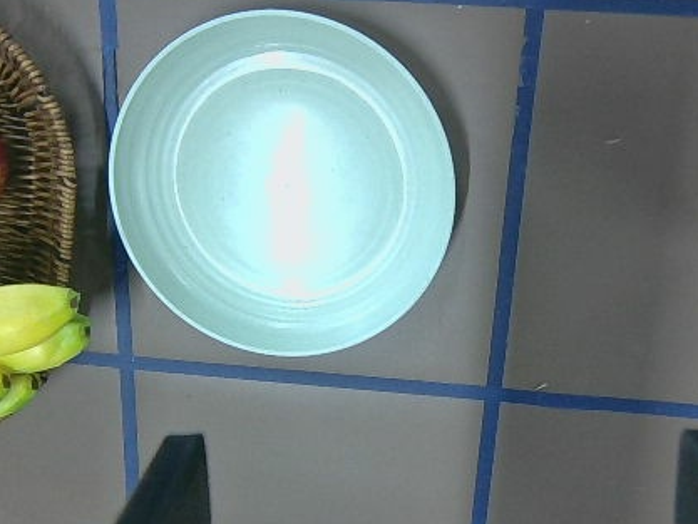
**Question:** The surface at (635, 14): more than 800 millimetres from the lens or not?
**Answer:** No.

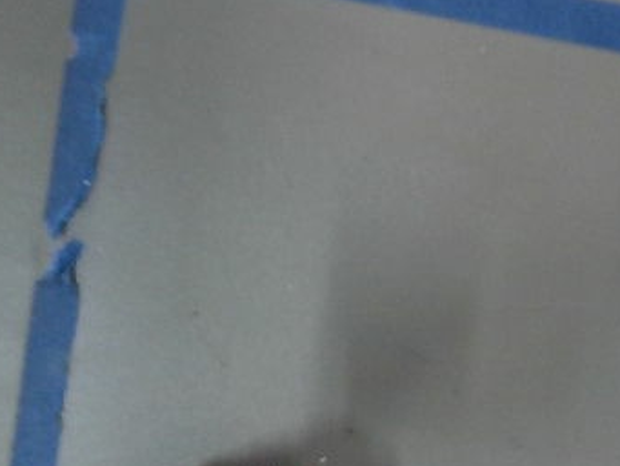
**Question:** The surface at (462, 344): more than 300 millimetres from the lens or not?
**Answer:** No.

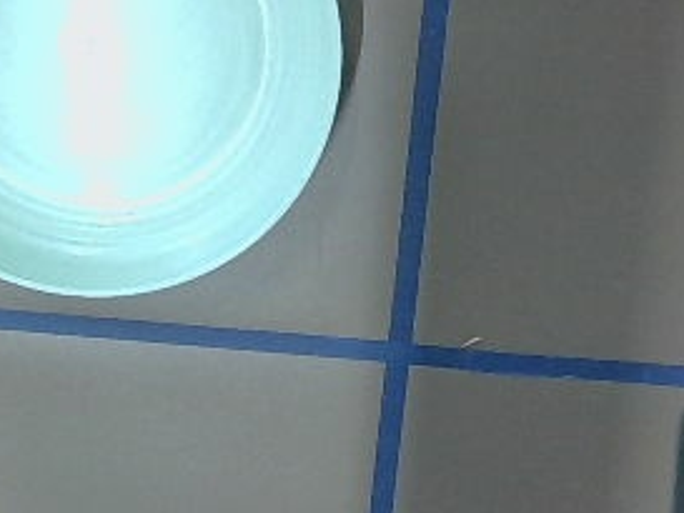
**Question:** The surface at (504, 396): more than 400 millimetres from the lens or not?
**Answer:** Yes.

